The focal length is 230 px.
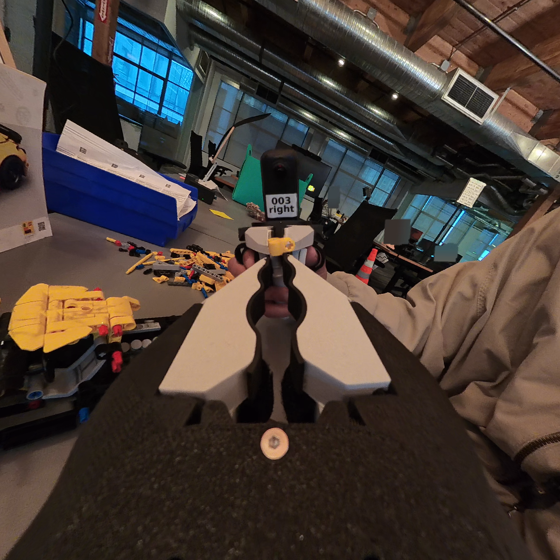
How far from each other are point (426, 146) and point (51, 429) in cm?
619.4

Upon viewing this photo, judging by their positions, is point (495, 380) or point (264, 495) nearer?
point (264, 495)

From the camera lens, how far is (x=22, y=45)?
3.353 meters

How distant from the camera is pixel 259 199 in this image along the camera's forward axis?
1.368 metres

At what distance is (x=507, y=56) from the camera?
9.606ft

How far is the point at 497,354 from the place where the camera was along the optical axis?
34.1cm

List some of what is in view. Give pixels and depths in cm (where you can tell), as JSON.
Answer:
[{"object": "blue bin", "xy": [106, 194], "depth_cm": 40.3}, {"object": "beige sleeve", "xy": [454, 318], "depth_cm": 39.5}, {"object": "grey table", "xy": [75, 260], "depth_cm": 31.9}, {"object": "yellow connector", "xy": [277, 245], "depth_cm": 13.7}, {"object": "grey stem", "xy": [276, 272]}, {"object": "part-built yellow car", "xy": [60, 321], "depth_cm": 15.1}]

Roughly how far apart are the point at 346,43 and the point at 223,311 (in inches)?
158.79

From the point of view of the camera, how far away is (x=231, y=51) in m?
4.690

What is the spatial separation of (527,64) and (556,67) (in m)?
0.307

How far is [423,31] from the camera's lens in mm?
2799

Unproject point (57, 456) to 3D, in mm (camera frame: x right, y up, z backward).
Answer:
(-139, -110, -147)

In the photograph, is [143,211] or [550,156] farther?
[550,156]

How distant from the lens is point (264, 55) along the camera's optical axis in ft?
14.066

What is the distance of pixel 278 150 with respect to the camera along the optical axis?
0.881ft

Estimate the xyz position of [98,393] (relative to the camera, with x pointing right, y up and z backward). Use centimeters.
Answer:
(-12.7, -8.0, -16.4)

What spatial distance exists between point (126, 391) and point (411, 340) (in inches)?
16.92

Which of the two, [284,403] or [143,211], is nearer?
[284,403]
